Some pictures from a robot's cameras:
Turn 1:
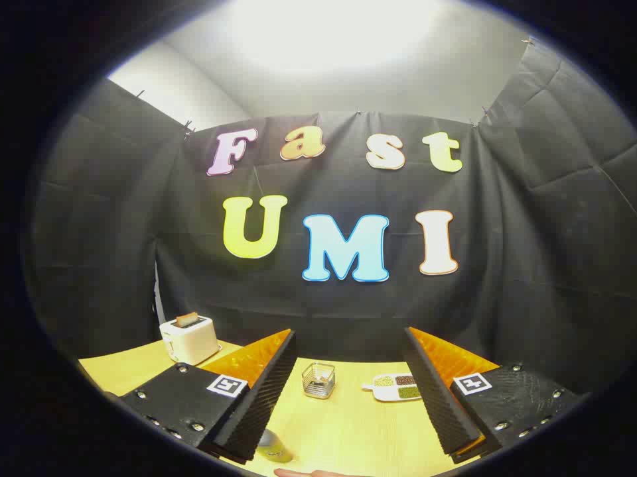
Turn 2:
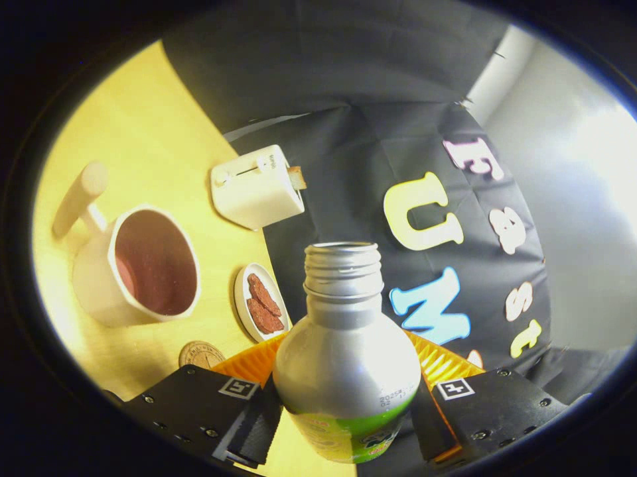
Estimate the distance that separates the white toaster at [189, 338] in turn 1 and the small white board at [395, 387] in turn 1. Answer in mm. 643
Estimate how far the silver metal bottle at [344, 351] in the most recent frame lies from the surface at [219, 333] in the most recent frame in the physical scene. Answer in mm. 242
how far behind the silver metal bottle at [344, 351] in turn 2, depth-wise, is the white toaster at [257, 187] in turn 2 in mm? 298
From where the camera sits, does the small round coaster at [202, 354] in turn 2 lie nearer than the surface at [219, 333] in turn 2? Yes
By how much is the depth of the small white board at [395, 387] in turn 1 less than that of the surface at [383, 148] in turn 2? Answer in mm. 363
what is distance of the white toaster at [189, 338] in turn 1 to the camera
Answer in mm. 525
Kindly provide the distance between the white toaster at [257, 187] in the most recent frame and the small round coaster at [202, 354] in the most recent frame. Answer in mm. 308
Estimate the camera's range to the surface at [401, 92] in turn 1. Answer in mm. 1460
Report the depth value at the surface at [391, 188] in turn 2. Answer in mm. 755
